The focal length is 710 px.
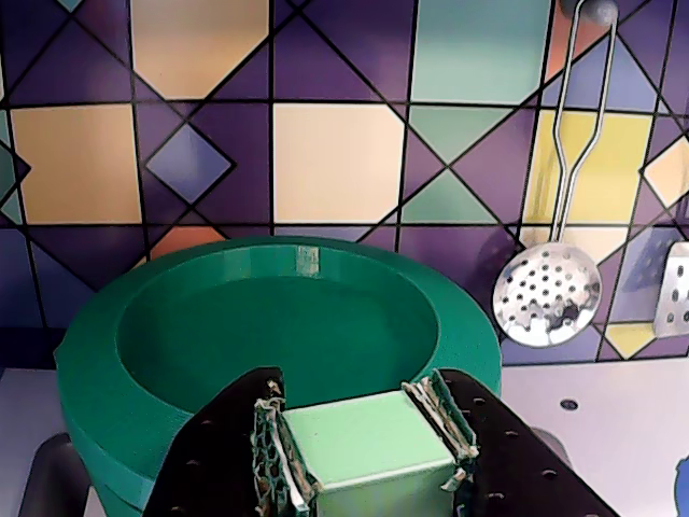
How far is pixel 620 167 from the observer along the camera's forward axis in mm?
381

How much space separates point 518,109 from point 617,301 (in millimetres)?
139

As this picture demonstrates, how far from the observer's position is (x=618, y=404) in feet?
1.317

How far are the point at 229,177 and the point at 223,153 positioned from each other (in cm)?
1.3

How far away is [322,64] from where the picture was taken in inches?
13.42

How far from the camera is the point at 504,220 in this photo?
388 millimetres

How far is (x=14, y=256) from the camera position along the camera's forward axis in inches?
14.60

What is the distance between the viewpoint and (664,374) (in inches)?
16.82

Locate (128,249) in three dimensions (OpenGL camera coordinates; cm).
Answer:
(-12.9, 0.3, -37.3)

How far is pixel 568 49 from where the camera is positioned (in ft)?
1.135

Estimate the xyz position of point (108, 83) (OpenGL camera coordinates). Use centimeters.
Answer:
(-12.7, 8.3, -33.5)

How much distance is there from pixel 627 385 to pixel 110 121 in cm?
32.7

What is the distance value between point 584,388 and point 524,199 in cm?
12.1

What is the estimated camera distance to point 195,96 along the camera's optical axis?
1.121 feet
